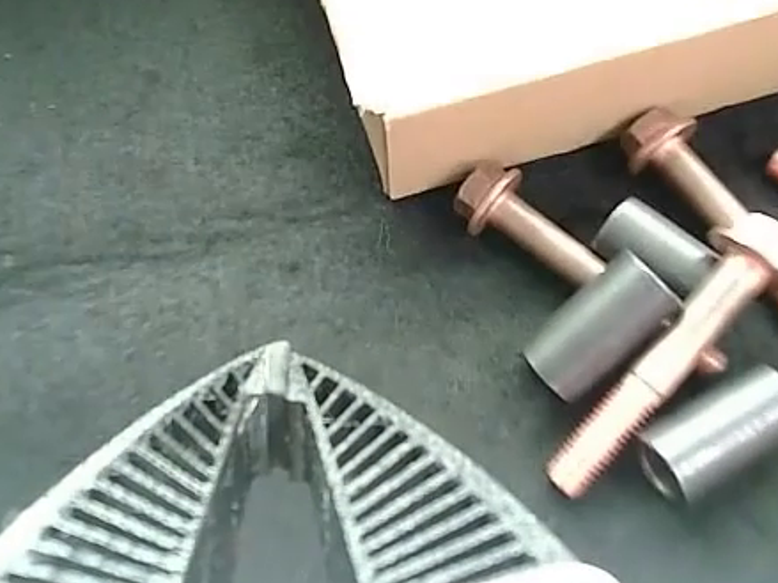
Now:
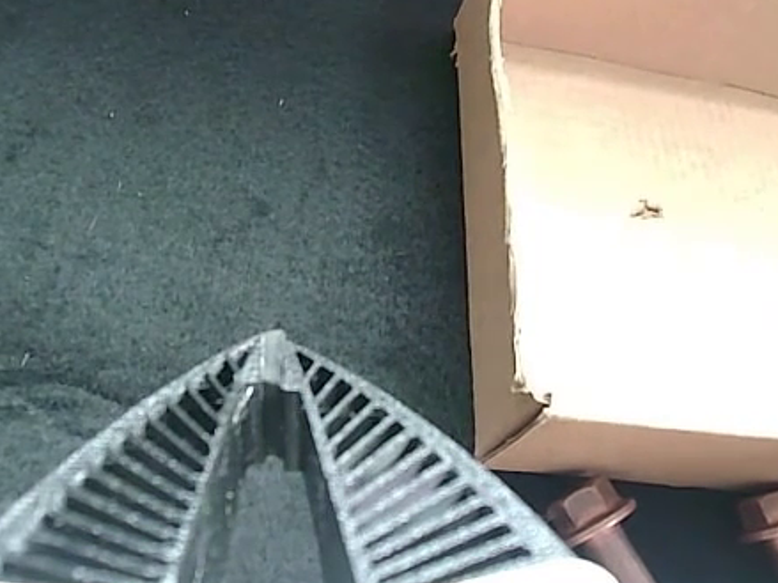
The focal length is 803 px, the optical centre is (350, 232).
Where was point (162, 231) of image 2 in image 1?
[79, 127]
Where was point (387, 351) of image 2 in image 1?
[291, 144]
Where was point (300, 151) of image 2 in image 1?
[171, 19]
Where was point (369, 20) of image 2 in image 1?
out of view
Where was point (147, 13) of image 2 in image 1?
out of view
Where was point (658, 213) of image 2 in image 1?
out of view
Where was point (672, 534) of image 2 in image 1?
[567, 187]
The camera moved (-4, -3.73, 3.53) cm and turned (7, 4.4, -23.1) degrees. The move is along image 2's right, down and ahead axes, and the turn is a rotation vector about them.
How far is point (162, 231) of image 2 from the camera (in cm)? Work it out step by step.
Match in image 1: (79, 127)
Lens distortion: small
Corrected for the turn = (79, 127) rotated by (-7, -4.4, 23.1) degrees = (60, 111)
Shift in y = 111 - 231 = -120 px
Pixels from centre = 111 - 232 = -121 px
Depth = (focal length × move down - pixels from centre × move ahead) / shift = (803 × (-3.73) - (-121) × 3.53) / (-120) = (-2995.19 - (-427.13)) / (-120) = -2568.06 / (-120) = 21.4 cm
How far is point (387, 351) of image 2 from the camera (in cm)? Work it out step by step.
Match in image 1: (291, 144)
Lens distortion: small
Corrected for the turn = (291, 144) rotated by (-7, -4.4, 23.1) degrees = (251, 211)
Shift in y = 211 - 351 = -140 px
Pixels from centre = 211 - 232 = -21 px
Depth = (focal length × move down - pixels from centre × move ahead) / shift = (803 × (-3.73) - (-21) × 3.53) / (-140) = (-2995.19 - (-74.13)) / (-140) = -2921.06 / (-140) = 20.9 cm
